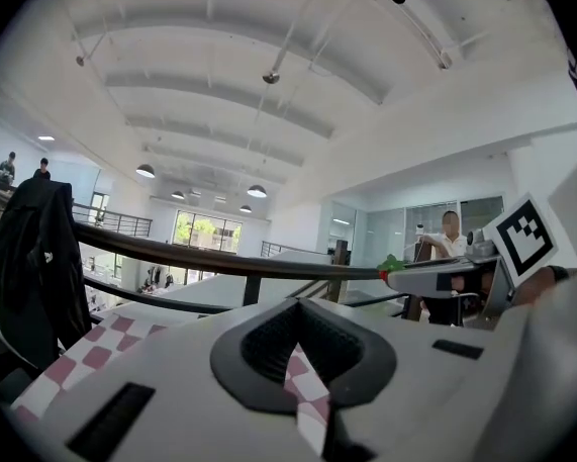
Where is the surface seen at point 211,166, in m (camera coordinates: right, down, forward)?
(-2.508, -2.075, 4.444)

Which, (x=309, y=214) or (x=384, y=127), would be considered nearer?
(x=384, y=127)

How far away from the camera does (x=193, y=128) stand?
125.89 inches

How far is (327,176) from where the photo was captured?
3043 mm

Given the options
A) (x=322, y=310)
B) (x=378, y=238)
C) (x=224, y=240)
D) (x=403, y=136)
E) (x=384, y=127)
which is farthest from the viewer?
(x=224, y=240)

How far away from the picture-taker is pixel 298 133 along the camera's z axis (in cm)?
317.5

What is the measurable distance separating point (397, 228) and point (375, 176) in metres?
2.071

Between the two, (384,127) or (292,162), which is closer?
(384,127)

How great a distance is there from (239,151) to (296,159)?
1.660 m

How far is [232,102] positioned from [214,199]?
3.903m

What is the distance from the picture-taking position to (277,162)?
4313 millimetres

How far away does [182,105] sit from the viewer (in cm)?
241.6

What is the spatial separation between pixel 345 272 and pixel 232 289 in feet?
5.041

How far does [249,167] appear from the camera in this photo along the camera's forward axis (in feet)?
15.953

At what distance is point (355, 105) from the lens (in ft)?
6.887

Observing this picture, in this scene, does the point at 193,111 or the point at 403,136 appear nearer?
the point at 403,136

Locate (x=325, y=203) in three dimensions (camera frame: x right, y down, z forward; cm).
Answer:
(88.9, -65.2, 351.8)

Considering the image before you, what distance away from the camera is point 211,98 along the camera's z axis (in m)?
2.293

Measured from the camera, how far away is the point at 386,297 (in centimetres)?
96.9

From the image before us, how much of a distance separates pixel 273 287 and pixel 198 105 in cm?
391.0

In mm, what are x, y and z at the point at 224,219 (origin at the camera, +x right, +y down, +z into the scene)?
(-2454, -417, 5652)

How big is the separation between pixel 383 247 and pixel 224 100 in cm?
495.9

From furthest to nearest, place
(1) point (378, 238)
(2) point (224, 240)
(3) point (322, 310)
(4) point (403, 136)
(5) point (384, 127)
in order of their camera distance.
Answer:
(2) point (224, 240), (1) point (378, 238), (5) point (384, 127), (4) point (403, 136), (3) point (322, 310)
